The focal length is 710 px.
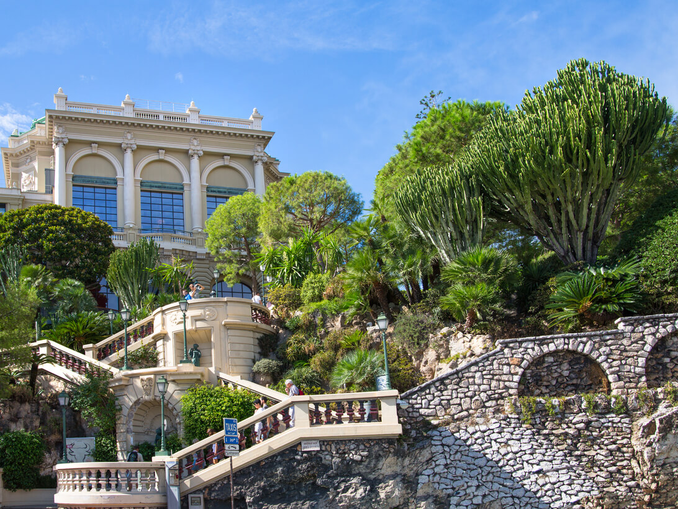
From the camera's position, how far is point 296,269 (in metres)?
29.8

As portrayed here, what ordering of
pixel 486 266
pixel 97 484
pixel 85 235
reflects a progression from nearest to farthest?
pixel 97 484
pixel 486 266
pixel 85 235

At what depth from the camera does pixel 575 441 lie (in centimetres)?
1883

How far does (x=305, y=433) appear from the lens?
1802 centimetres

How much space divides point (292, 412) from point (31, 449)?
7.86 m

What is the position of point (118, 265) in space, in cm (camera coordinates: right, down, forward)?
(-993, 50, 3188)

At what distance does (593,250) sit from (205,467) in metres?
14.2

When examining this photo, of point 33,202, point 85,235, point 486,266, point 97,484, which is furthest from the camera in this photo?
point 33,202

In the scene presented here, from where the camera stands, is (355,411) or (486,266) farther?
(486,266)

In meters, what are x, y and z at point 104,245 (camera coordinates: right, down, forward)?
(-12.33, -0.46, 37.25)

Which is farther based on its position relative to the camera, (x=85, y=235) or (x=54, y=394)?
(x=85, y=235)

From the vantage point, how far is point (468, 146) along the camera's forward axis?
2703 cm

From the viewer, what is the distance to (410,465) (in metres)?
18.5

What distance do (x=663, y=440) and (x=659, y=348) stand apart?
8.28 ft

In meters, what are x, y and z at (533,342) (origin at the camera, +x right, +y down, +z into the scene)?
(5.37, 2.41, 19.71)

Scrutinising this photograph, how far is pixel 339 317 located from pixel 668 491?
473 inches

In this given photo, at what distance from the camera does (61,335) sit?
1048 inches

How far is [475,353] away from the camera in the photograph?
68.7 ft

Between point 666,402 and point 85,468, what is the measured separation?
14.9 meters

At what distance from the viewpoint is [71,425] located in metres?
22.0

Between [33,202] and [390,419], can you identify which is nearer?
[390,419]

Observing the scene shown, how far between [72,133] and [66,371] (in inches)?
972

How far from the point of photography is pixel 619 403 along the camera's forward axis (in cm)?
1890
